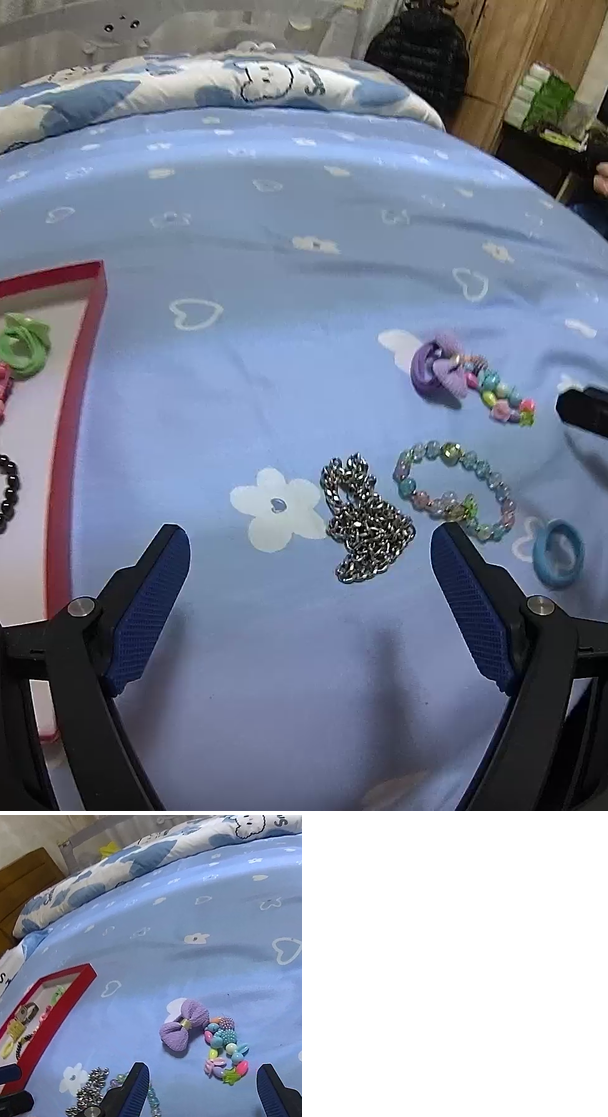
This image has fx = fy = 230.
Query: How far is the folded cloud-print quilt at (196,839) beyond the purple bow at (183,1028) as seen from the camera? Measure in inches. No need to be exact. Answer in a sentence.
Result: Seen from the camera, the folded cloud-print quilt at (196,839) lies further off than the purple bow at (183,1028) by about 27 inches.
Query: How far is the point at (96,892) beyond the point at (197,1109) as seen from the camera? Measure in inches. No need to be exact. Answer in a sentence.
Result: Seen from the camera, the point at (96,892) lies further off than the point at (197,1109) by about 36 inches.
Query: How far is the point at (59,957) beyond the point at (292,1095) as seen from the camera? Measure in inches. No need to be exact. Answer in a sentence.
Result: Seen from the camera, the point at (59,957) lies further off than the point at (292,1095) by about 22 inches.
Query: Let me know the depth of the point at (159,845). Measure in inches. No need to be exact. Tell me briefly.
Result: The depth of the point at (159,845) is 37 inches.
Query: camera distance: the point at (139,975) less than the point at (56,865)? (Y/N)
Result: Y
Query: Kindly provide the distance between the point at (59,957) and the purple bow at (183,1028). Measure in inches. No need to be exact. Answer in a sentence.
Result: The vector from the point at (59,957) to the purple bow at (183,1028) has a length of 21 inches.
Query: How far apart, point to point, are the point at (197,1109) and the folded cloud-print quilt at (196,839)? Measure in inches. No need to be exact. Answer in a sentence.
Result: distance from the point at (197,1109) to the folded cloud-print quilt at (196,839) is roughly 39 inches
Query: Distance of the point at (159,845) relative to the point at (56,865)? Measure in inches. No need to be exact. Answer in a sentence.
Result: In the real scene, the point at (56,865) and the point at (159,845) are separated by 48 inches, point to point.
